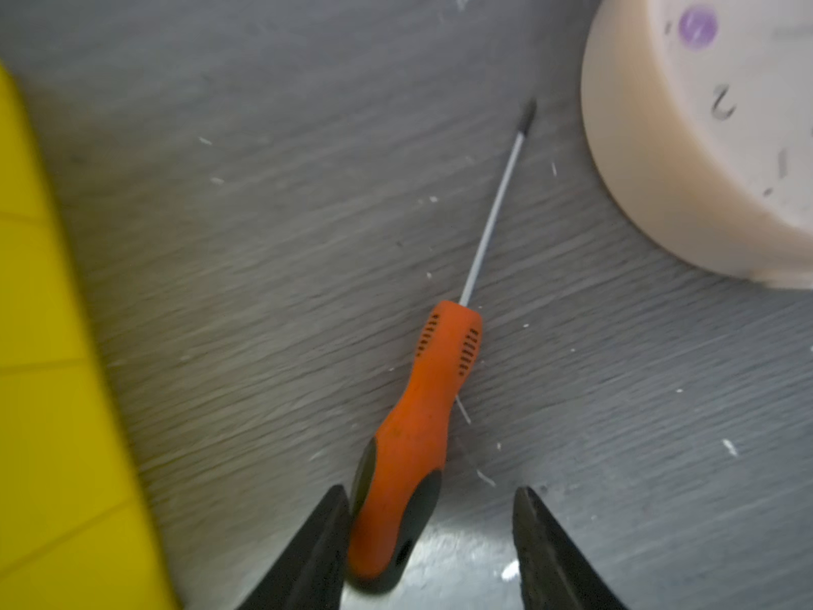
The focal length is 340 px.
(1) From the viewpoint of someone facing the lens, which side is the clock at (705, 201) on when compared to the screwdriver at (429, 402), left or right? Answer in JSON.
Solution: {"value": "left"}
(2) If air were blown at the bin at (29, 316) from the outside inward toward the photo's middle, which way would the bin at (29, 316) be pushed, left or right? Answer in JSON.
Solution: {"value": "right"}
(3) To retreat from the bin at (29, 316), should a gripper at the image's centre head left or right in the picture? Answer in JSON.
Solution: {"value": "right"}
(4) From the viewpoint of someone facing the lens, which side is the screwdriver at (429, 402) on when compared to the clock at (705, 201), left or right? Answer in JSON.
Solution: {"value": "right"}
